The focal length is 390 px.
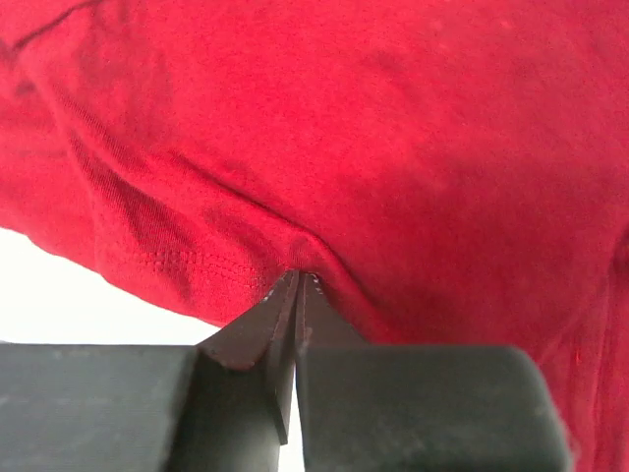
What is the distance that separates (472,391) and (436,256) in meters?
0.10

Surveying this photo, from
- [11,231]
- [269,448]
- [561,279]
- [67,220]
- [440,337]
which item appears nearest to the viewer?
[269,448]

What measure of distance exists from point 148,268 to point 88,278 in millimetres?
69

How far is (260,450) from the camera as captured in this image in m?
0.07

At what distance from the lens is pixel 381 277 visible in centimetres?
13.4

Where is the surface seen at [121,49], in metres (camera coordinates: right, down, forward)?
(-0.067, -0.066, 0.131)

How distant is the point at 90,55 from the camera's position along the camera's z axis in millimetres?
133

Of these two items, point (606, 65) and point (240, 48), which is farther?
point (240, 48)

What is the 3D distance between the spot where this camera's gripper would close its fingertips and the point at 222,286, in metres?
0.03

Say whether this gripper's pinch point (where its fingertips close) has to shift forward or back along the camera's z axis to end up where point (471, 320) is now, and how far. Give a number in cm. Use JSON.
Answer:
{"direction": "back", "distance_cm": 2.1}

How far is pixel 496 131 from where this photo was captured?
0.11m

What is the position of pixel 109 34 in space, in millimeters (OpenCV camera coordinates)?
(-70, -70, 129)

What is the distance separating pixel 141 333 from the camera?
19.9cm

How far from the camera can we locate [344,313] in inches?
5.56

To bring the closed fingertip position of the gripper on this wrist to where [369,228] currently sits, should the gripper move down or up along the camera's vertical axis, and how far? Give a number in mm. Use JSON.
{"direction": "up", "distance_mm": 21}

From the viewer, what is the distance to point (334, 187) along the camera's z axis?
0.13 m

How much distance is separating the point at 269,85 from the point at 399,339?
99 millimetres

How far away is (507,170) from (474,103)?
2.1cm

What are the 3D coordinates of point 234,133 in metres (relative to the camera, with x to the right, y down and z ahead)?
(-0.028, -0.038, 0.133)

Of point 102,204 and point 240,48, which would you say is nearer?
point 240,48

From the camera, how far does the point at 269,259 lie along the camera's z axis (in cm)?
14.4

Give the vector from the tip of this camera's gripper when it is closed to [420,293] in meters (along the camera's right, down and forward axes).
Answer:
(0.042, 0.001, -0.018)

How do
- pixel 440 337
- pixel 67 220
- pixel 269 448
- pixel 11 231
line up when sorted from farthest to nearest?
pixel 11 231 > pixel 67 220 > pixel 440 337 > pixel 269 448

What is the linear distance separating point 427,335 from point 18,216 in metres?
0.19

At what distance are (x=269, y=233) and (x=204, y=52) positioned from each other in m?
0.06

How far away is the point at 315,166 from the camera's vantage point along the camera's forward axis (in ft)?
0.42
